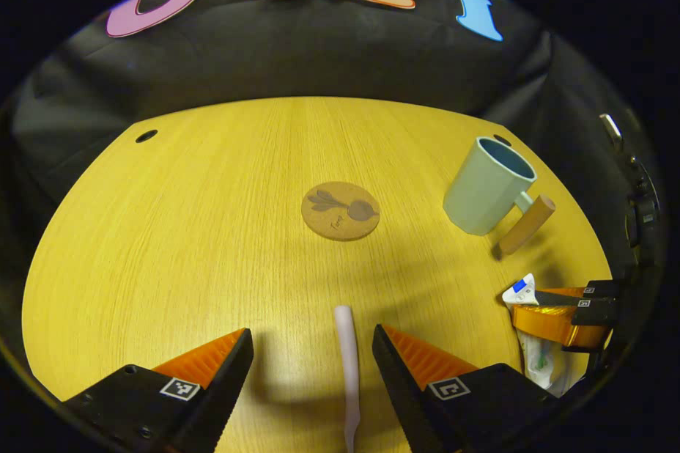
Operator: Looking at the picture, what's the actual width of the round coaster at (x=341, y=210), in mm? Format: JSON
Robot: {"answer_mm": 80}
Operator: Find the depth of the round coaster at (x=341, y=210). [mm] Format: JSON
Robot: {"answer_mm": 231}
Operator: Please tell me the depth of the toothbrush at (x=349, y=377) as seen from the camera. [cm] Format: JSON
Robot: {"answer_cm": 13.7}
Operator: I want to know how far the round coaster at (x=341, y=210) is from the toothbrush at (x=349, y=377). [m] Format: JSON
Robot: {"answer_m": 0.171}
